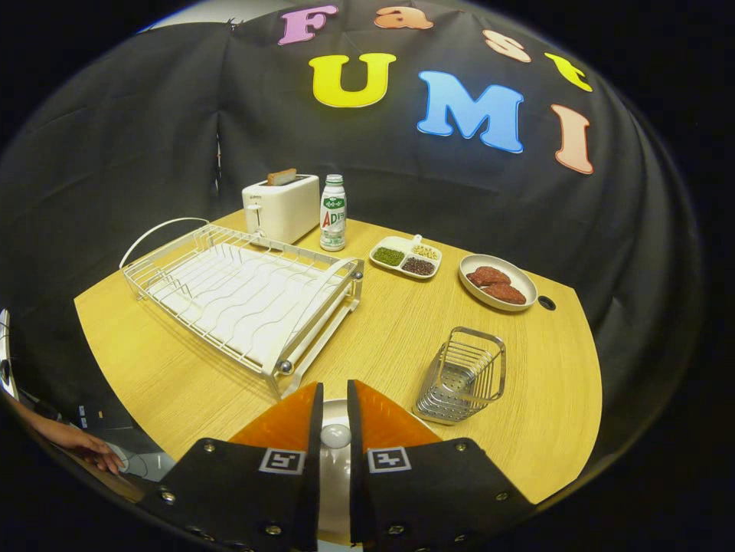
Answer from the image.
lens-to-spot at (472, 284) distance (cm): 49
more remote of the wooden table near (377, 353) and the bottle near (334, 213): bottle
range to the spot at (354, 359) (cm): 32
